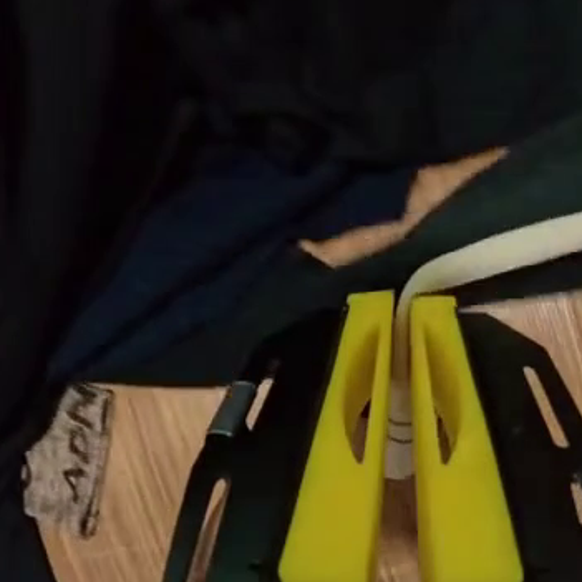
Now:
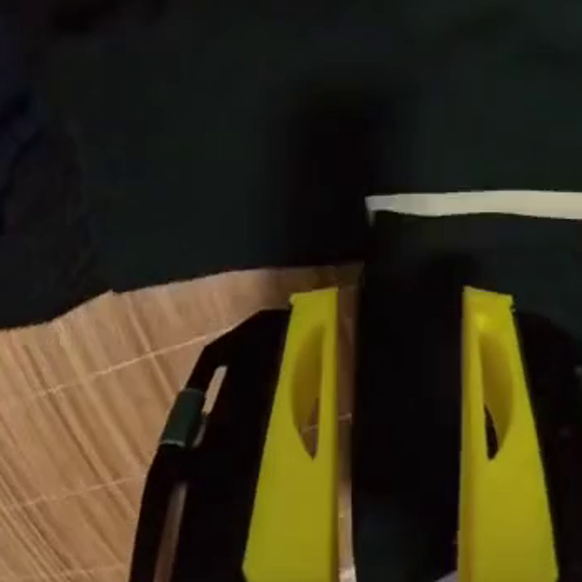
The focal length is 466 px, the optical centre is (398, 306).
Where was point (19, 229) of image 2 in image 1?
[253, 316]
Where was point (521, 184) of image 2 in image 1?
out of view
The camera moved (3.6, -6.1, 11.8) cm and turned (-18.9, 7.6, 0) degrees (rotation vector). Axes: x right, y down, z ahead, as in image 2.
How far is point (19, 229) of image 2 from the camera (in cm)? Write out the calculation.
Match in image 1: (253, 316)
Lens distortion: too large to triangulate
Depth by eye ≈ 18.2 cm
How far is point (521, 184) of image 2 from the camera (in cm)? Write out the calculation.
Match in image 1: out of view, so can't triangulate
Depth by eye ≈ 22.9 cm
